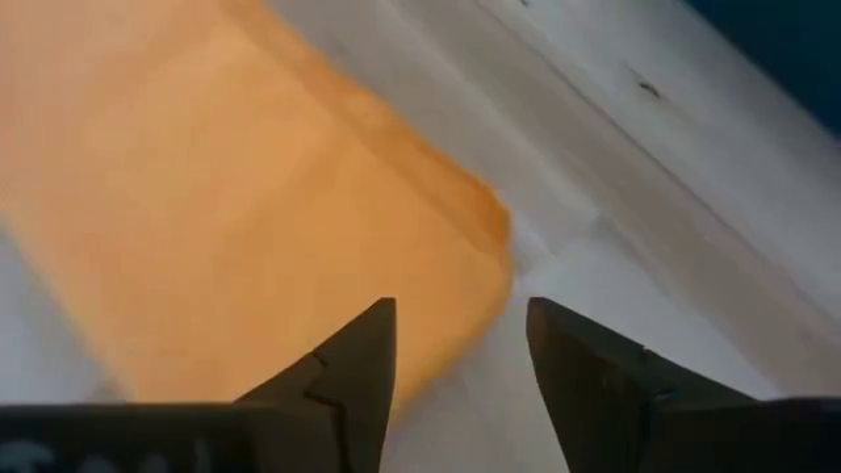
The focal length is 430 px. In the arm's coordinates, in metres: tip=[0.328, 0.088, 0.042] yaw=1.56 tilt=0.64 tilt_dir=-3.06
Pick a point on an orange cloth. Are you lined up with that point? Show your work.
Orange cloth: at (229, 202)
Where the gripper would land if lowered straight down: (459, 327)
Offset right in the image ≈ -0.100 m
Offset up in the image ≈ 0.053 m
Image right, in the arm's axes = (cos(yaw), sin(yaw)) = (cos(1.56), sin(1.56)) = (0.011, 1.000)
Image up, in the arm's axes = (-sin(yaw), cos(yaw)) = (-1.000, 0.011)
Move = offset right · image right + offset up · image up = -0.100 · (0.011, 1.000) + 0.053 · (-1.000, 0.011) = (-0.054, -0.099) m
New position = tip + move = (0.328, 0.088) + (-0.054, -0.099) = (0.274, -0.011) m
Distance to move = √((-0.054)² + (-0.099)²) = 0.113 m
Lined up (within 0.02 m)? 0.113 ≥ 0.02, so no
